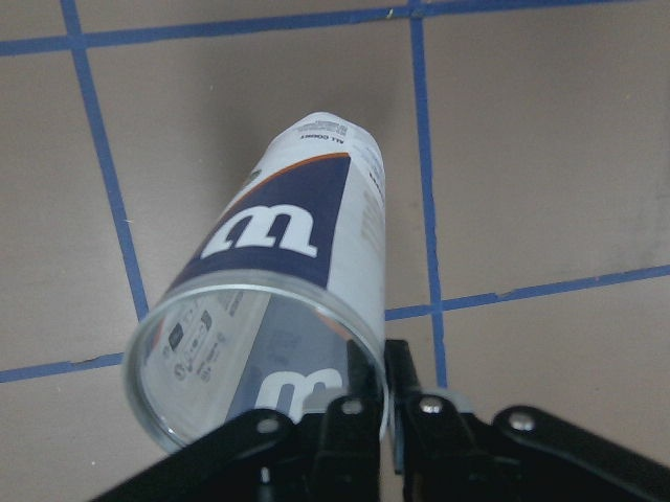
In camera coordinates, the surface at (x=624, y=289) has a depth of 37.1cm.
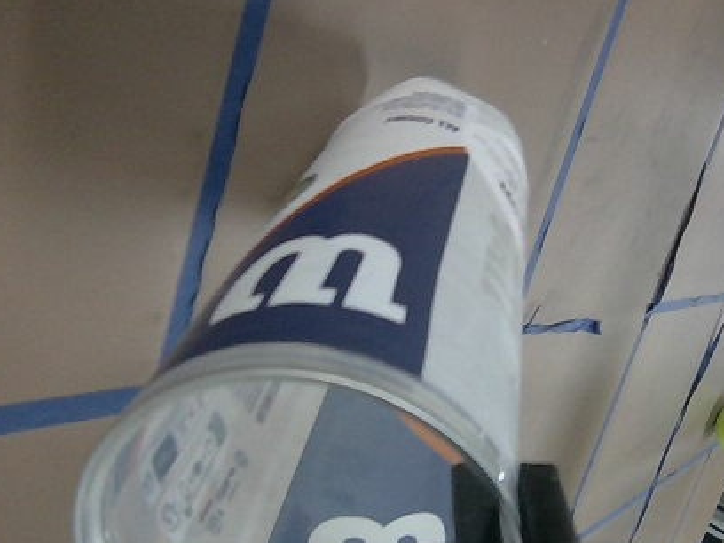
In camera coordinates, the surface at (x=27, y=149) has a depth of 22.9cm.
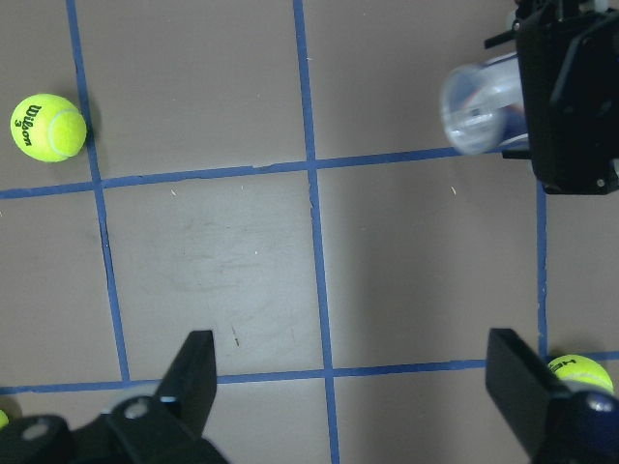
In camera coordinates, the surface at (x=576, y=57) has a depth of 24.3cm.
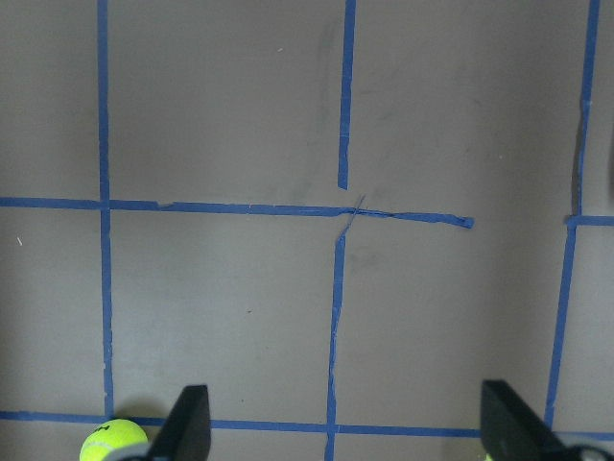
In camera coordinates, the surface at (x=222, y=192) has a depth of 45.8cm.
